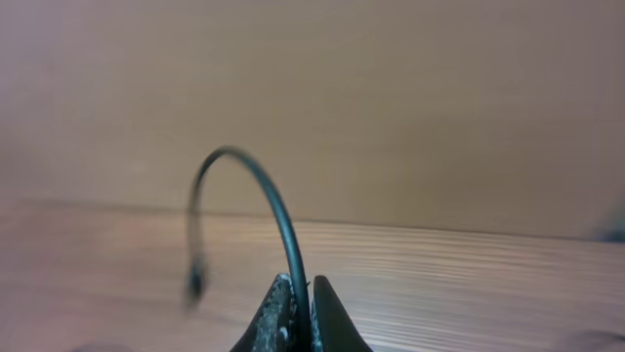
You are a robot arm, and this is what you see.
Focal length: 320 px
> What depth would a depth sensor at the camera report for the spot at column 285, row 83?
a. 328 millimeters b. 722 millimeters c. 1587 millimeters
a. 328 millimeters
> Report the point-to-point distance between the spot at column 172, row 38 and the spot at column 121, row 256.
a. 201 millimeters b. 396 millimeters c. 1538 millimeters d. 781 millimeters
b. 396 millimeters
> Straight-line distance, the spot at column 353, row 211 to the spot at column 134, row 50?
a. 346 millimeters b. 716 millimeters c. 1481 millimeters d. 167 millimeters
a. 346 millimeters
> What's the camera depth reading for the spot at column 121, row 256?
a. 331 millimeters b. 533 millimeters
b. 533 millimeters
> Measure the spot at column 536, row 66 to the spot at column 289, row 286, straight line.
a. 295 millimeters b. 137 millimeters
a. 295 millimeters
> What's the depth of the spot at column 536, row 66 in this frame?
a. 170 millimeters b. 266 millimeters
b. 266 millimeters
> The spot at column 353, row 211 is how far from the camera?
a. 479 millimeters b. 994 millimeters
a. 479 millimeters
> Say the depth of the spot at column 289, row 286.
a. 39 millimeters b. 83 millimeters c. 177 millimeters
b. 83 millimeters
